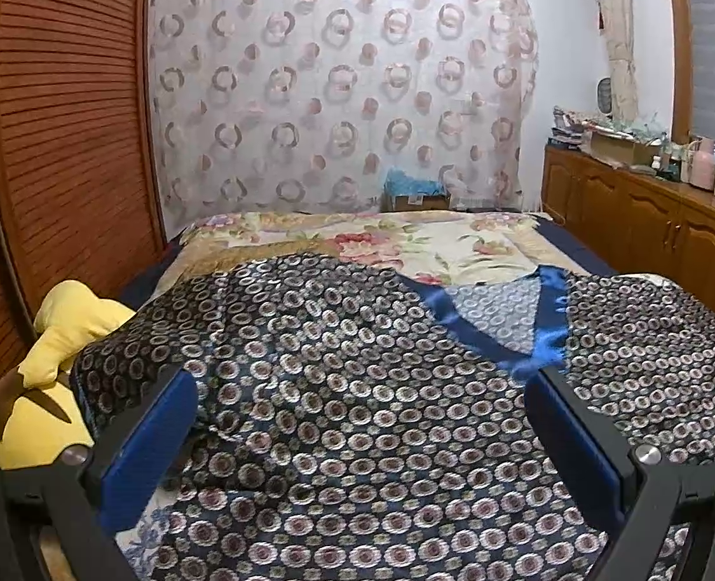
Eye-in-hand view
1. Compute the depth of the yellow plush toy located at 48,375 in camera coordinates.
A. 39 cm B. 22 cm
A
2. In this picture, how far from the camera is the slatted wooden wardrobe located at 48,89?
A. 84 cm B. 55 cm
B
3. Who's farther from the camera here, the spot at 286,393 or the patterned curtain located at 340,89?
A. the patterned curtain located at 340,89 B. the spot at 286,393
A
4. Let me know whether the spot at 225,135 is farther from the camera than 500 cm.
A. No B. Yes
A
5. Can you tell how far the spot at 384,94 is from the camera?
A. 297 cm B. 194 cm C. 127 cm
B
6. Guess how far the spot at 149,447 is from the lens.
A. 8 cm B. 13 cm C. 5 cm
A
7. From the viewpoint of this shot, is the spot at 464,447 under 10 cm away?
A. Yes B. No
B
